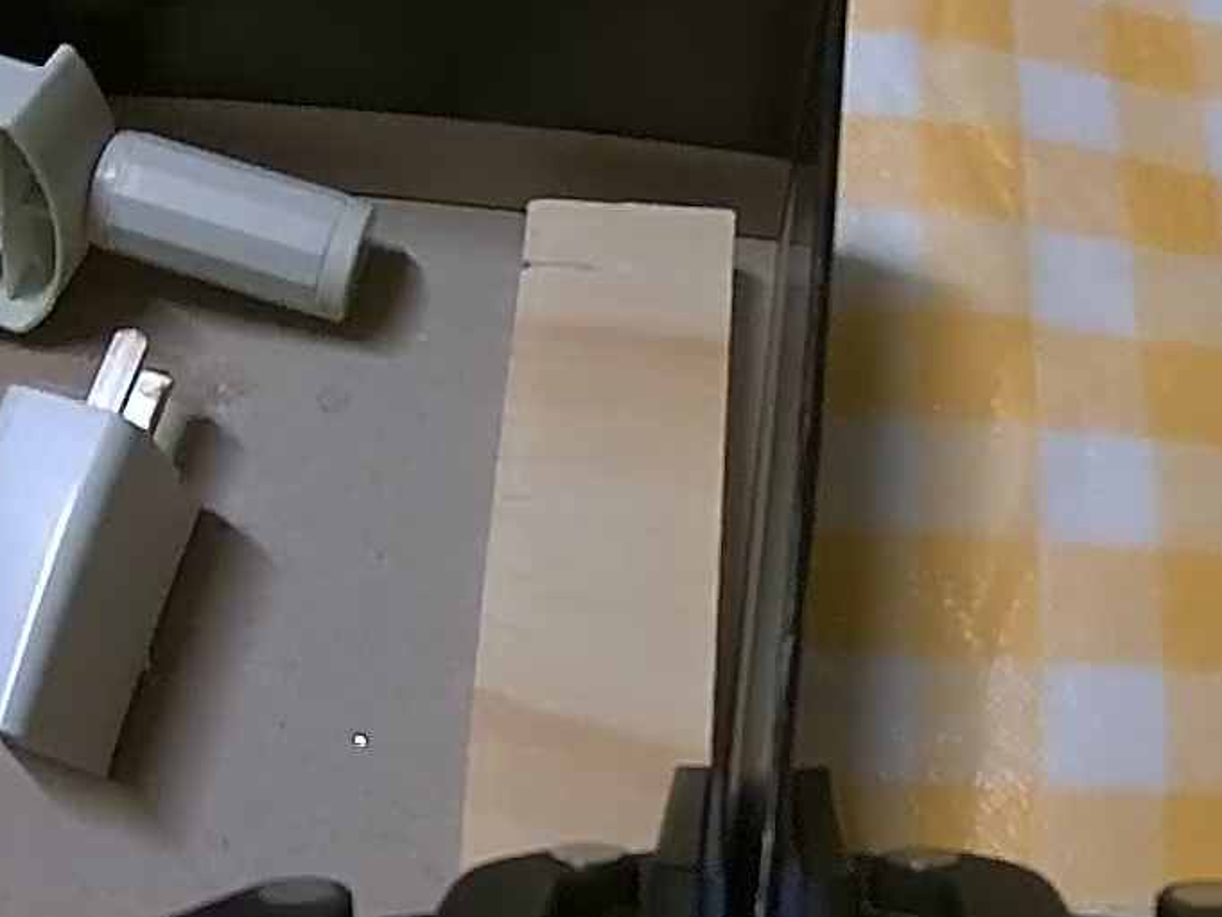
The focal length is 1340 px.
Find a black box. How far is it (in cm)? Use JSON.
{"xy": [447, 67], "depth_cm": 19.0}
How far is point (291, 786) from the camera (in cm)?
18.2
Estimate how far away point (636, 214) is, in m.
0.20
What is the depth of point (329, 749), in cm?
18.5
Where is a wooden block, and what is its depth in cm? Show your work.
Location: (598, 650)
Endpoints: (490, 529), (721, 547)
Span in pixels = √((721 - 490)² + (547 - 529)²) = 232 px
Physical span ≈ 3.2 cm
Distance from the camera = focal length · physical span / span in pixels = 1340 · 3.2 / 232 = 18.5 cm
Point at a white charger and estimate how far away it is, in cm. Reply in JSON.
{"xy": [69, 537], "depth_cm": 15.9}
